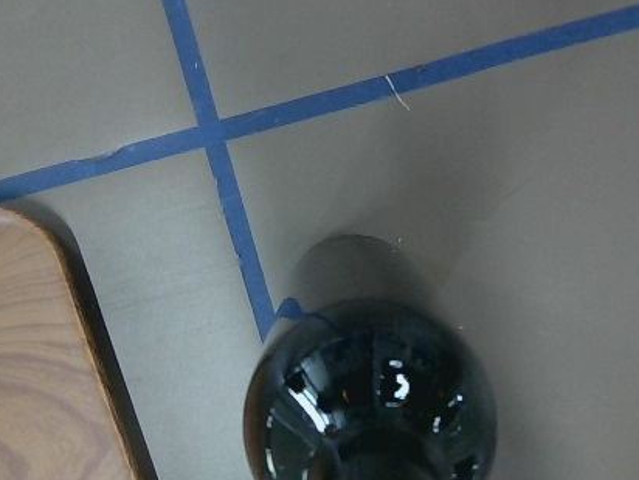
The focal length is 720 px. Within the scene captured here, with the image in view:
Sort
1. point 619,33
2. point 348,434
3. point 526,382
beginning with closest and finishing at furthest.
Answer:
point 348,434, point 619,33, point 526,382

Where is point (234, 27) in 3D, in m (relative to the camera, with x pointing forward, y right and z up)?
(0.334, -0.038, 0.096)

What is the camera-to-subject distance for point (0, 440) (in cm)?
36.6

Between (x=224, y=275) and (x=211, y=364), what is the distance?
46 millimetres

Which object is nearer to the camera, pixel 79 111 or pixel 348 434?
pixel 348 434

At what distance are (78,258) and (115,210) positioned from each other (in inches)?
1.20

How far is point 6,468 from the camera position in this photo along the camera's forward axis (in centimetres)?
36.8

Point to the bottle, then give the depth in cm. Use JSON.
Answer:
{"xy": [369, 407], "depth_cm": 17.8}

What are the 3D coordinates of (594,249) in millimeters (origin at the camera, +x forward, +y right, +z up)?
(345, 133, -4)

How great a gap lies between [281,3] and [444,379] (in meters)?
0.210

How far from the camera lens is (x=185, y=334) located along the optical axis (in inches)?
14.05

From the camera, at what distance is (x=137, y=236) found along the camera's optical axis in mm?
350

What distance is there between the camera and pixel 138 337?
0.358m

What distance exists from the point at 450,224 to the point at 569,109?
76 millimetres

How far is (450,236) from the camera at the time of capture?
34.6cm

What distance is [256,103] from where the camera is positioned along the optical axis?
33.9 cm

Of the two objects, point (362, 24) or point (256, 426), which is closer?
point (256, 426)

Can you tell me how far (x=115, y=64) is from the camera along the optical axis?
1.110 feet
